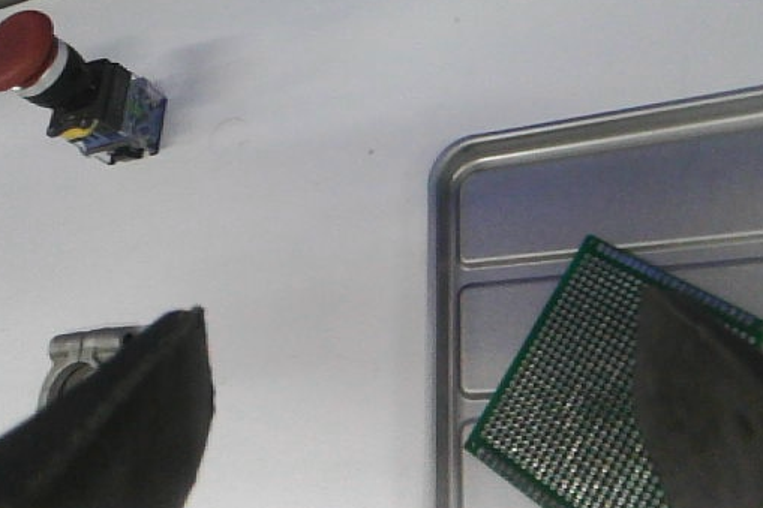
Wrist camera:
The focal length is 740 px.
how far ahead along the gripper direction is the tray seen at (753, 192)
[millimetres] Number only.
122
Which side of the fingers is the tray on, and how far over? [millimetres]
107 to the right
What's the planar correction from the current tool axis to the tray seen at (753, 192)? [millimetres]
107 to the right, 25 down
